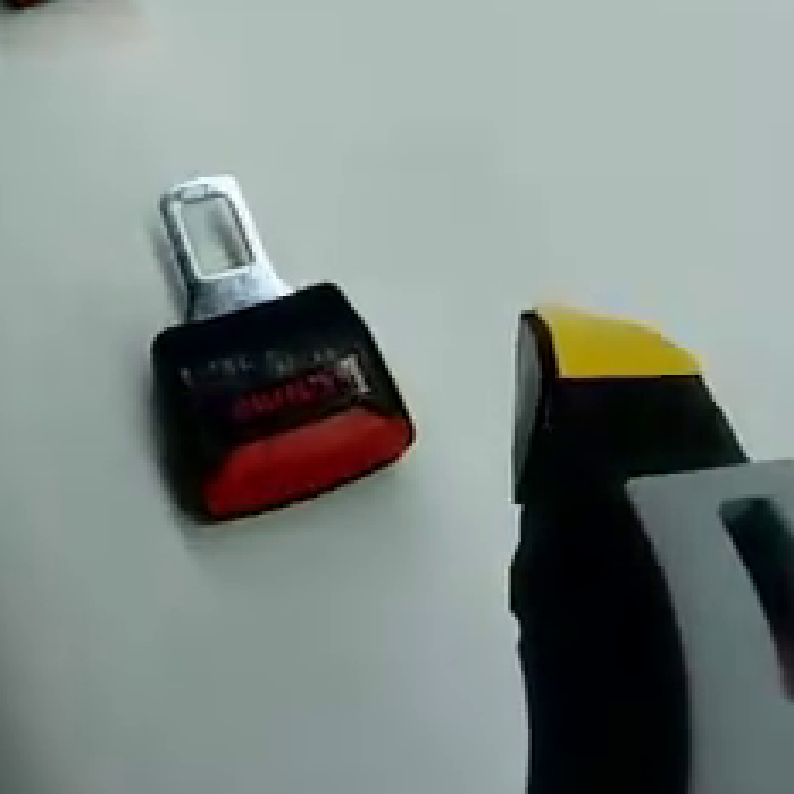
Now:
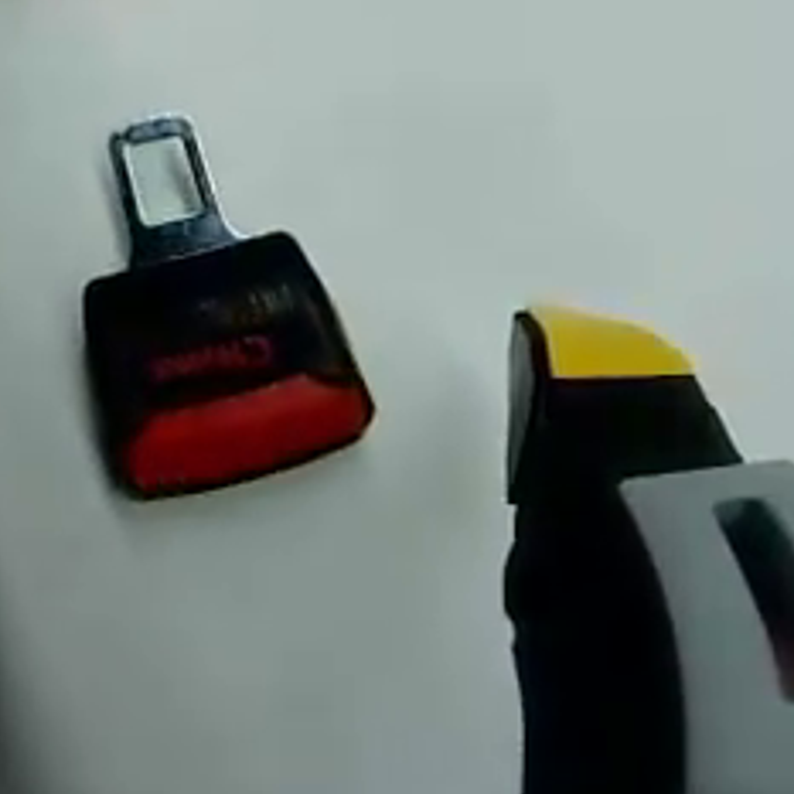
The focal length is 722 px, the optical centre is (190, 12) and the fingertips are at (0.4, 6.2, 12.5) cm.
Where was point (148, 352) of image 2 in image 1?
[219, 391]
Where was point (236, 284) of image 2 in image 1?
[290, 331]
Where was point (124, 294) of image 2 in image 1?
[188, 345]
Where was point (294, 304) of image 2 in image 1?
[345, 347]
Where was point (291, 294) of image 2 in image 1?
[341, 338]
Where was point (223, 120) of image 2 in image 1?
[260, 177]
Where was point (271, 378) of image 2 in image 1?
[329, 412]
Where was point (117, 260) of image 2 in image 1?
[174, 313]
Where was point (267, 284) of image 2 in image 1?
[318, 329]
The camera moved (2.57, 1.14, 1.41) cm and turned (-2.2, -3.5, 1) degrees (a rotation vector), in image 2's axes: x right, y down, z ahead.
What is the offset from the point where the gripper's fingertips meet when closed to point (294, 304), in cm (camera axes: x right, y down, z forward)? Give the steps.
Match in image 1: (345, 347)
Lens distortion: too large to triangulate
Depth: about 13.6 cm
Right of the camera: about 2.1 cm
Down from the camera: about 5.9 cm
Offset = (right, down, depth) - fingertips = (2.1, 5.9, 13.6) - (0.4, 6.2, 12.5) = (1.7, -0.3, 1.1) cm
Between the fingers? maybe
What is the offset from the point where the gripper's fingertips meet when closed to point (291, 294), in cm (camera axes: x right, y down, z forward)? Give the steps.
Match in image 1: (341, 338)
Lens distortion: too large to triangulate
Depth: about 13.6 cm
Right of the camera: about 2.0 cm
Down from the camera: about 5.7 cm
Offset = (right, down, depth) - fingertips = (2.0, 5.7, 13.6) - (0.4, 6.2, 12.5) = (1.6, -0.5, 1.1) cm
Between the fingers? maybe
